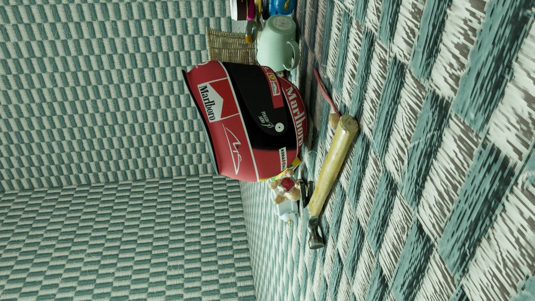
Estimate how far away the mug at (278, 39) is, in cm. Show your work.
Edge pixels: (278, 14), (278, 71)
True span ≈ 12.7 cm
Span in the image = 71 - 14 = 57 px
Focal length ≈ 380 px
Distance from the camera = focal length · true span / span in the image = 380 · 12.7 / 57 = 84.7 cm
